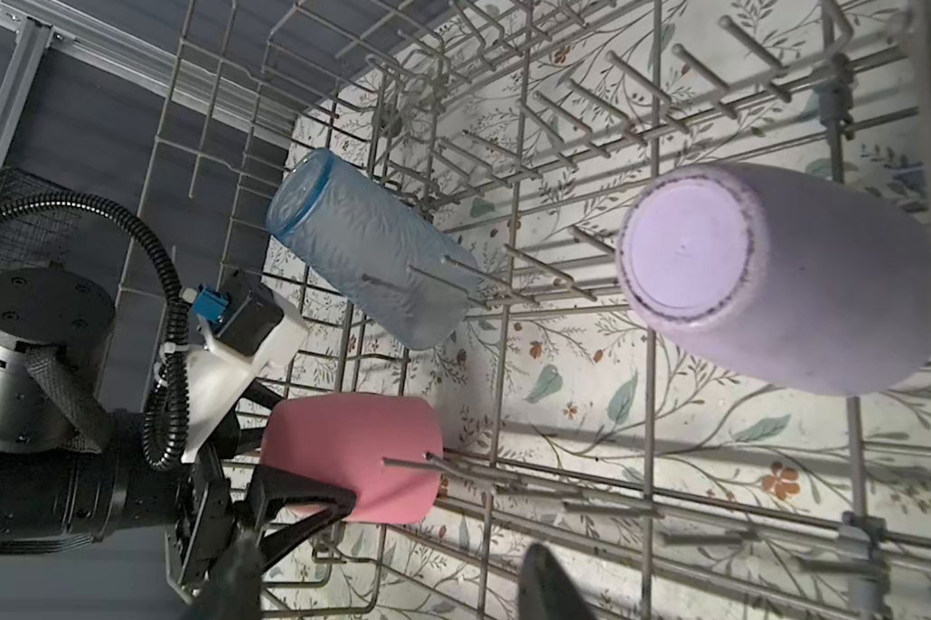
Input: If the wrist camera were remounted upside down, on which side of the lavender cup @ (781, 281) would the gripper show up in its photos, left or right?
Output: right
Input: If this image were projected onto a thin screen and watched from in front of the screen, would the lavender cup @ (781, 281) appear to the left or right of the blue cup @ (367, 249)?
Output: right
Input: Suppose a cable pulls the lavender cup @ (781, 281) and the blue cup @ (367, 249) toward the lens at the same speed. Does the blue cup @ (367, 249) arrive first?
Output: no
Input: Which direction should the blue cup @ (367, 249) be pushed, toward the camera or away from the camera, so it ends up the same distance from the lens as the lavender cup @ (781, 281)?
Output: toward the camera
